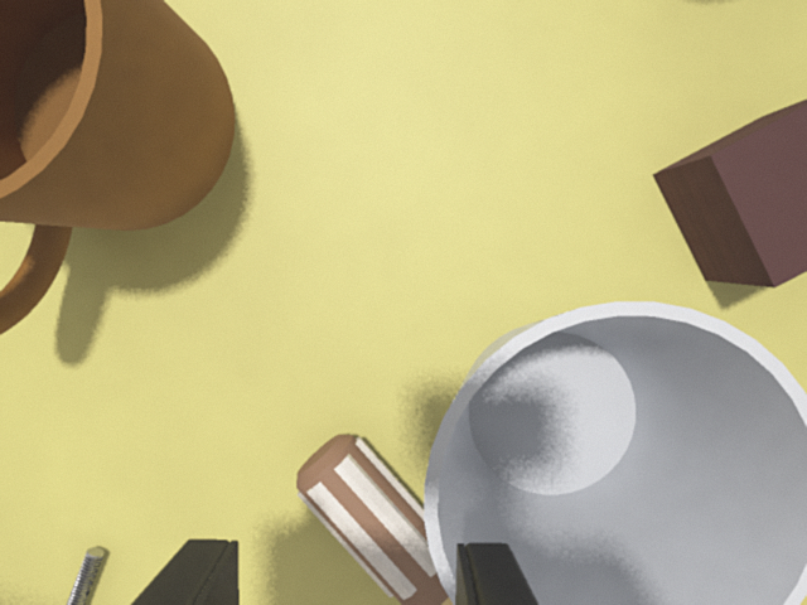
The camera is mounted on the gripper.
Is the pointing axis of your fingers within 5 cm of the cup at (627,461)? Answer: no
Looking at this wrist-camera photo, should the end effector go up or down to be pointed right at the cube at (745,201)? Answer: up
How far away from the fingertips is point (557,334)? (in cm) Round it. Just the number. Answer: 11
Where do I need to move, side to side and up and down, to be pointing at the mug at (112,131)? (in cm) Round it. Just the number. Use signs: + is left and up. Answer: [5, 9]
